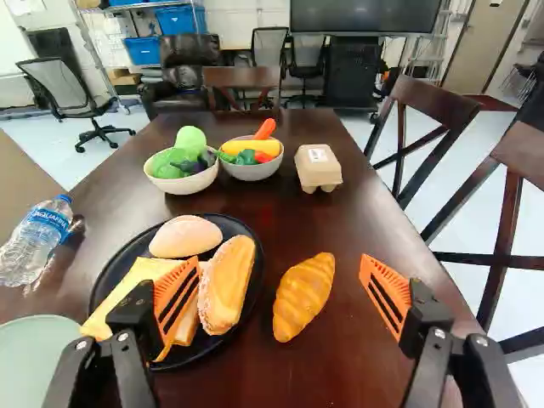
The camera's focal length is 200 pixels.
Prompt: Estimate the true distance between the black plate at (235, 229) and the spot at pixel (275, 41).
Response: Roughly 301.7 cm in a straight line.

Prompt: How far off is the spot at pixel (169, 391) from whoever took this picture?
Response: I'd estimate 22.1 cm.

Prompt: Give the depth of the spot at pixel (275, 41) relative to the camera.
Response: Approximately 249.4 cm.

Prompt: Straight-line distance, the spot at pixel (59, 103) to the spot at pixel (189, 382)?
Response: About 296.5 cm apart.

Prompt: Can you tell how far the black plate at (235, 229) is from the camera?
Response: It's 38.7 cm away.

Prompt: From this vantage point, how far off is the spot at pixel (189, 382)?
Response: About 22.7 cm.

